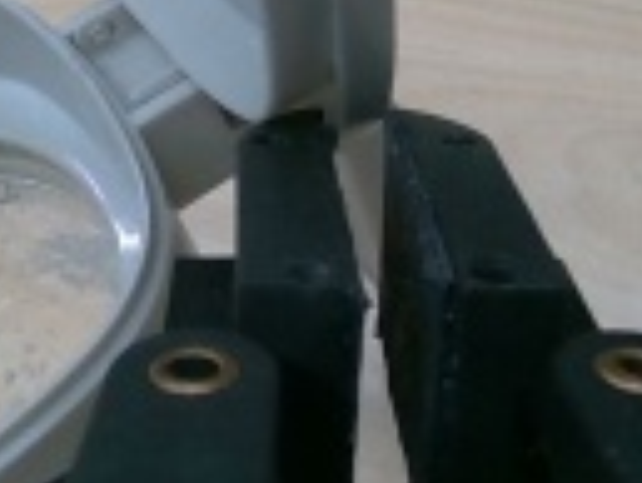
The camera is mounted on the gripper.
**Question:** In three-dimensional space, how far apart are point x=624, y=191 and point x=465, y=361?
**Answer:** 0.159 m

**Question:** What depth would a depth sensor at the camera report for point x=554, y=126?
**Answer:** 0.238 m

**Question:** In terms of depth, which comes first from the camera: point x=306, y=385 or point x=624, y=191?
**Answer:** Point x=306, y=385

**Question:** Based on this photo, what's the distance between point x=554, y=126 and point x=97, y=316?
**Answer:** 0.106 m

